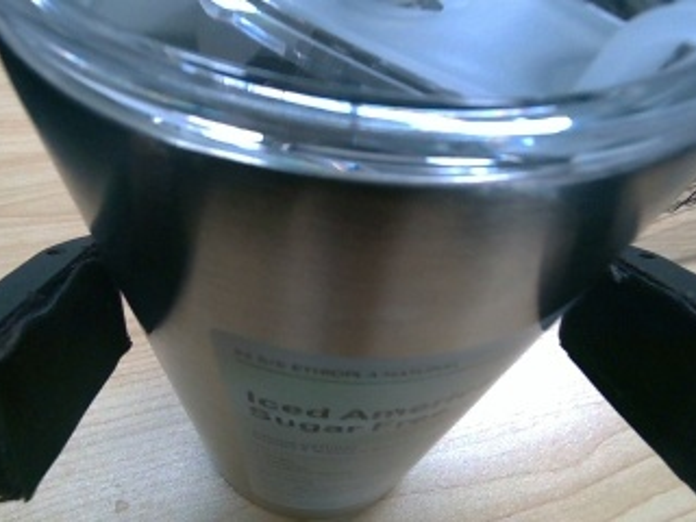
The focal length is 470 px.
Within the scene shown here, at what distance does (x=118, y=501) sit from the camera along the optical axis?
0.514 ft

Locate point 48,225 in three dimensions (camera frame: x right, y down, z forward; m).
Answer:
(-0.148, -0.018, 0.222)

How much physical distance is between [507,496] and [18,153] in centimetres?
28.9

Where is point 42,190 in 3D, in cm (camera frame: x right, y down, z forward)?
(-15.9, -3.7, 23.4)

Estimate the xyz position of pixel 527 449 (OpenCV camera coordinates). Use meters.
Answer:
(0.068, 0.071, 0.183)

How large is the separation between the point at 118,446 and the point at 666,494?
0.201 metres

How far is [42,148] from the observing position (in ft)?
0.824

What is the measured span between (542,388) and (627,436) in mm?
34

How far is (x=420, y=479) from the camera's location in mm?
173

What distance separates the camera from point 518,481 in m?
0.176

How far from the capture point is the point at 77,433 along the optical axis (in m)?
0.168

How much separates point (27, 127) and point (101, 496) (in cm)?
21.5

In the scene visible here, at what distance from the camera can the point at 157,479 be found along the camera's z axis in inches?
6.39

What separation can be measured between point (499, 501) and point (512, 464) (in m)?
0.015

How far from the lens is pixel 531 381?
199 mm

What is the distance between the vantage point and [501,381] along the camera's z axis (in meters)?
0.199

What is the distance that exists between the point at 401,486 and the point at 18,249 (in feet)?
0.654

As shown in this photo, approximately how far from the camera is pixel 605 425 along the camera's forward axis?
0.192m
